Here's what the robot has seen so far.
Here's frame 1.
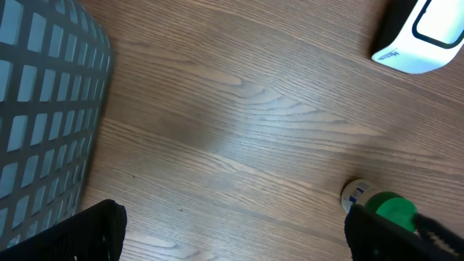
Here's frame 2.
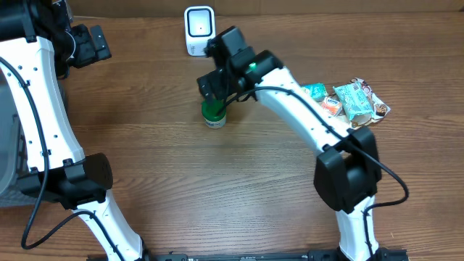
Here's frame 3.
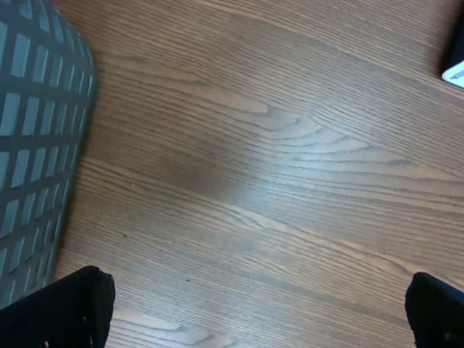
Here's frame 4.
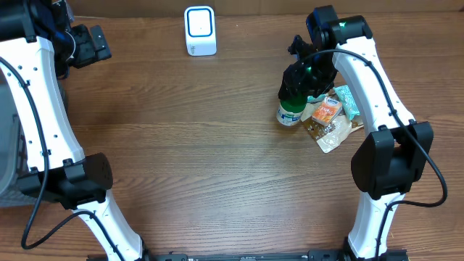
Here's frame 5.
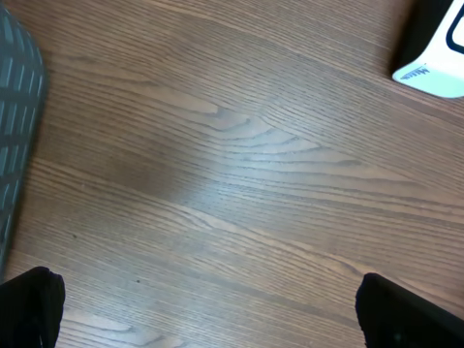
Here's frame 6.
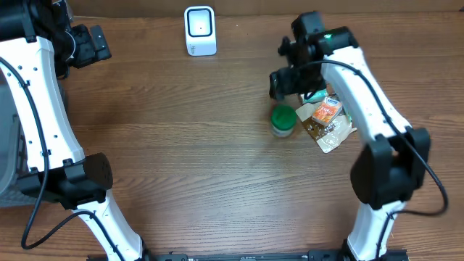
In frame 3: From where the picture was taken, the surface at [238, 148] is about 14.3 inches away.
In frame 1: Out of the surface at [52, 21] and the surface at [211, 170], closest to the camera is the surface at [52, 21].
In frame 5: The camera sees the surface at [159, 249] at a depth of 14.5 inches.
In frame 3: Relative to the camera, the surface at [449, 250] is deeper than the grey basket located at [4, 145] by 7.0 inches.
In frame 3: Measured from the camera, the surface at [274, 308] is 15.2 inches away.
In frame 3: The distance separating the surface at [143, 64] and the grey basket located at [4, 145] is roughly 7.5 inches.
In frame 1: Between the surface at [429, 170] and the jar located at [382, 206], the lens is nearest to the jar located at [382, 206].
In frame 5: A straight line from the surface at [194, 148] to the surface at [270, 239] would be 5.7 inches long.
